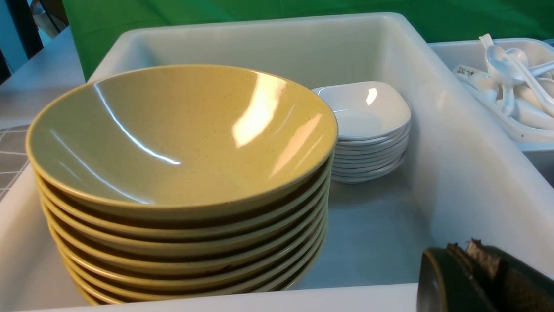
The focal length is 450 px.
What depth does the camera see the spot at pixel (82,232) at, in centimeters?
26.6 centimeters.
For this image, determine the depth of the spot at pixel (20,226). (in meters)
0.314 meters.
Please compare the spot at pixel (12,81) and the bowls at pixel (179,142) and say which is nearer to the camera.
The bowls at pixel (179,142).
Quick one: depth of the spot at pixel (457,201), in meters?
0.415 meters.
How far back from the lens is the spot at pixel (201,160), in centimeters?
41.2 centimeters.
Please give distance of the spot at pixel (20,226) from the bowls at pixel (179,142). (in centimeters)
14.7 centimeters.
